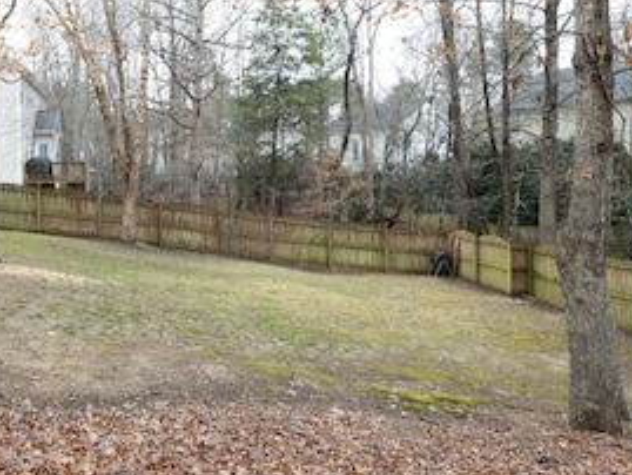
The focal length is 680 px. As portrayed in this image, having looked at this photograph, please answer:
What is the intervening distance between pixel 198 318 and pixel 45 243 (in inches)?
340

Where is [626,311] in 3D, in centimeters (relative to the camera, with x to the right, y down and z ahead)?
(515, 116, 1284)

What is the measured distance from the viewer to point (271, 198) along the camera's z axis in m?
27.6

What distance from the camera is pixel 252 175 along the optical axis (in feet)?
92.3

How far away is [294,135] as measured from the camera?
27788 mm

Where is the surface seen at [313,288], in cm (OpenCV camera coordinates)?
(-16, 101, 1485)

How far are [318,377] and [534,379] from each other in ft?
9.88

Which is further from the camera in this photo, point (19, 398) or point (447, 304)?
point (447, 304)

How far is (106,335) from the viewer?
7.59 meters

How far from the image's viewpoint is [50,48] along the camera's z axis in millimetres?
24422

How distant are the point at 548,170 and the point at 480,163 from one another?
23.6 feet

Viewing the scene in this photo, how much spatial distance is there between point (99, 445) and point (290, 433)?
1.54 metres

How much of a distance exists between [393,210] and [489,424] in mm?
19922

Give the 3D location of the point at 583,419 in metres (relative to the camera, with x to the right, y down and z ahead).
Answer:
(2.28, 1.55, 6.69)

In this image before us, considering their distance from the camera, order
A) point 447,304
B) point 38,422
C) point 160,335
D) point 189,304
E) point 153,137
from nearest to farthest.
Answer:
point 38,422, point 160,335, point 189,304, point 447,304, point 153,137

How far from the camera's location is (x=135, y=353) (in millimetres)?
7047

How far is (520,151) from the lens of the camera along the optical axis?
79.5ft

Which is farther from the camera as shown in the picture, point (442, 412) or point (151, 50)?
point (151, 50)

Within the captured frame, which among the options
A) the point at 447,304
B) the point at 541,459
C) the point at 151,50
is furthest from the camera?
the point at 151,50

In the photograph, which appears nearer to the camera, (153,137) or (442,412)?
(442,412)

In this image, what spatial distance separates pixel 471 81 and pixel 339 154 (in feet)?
17.0

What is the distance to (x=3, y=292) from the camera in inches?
345

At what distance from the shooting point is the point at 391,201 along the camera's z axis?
2741cm
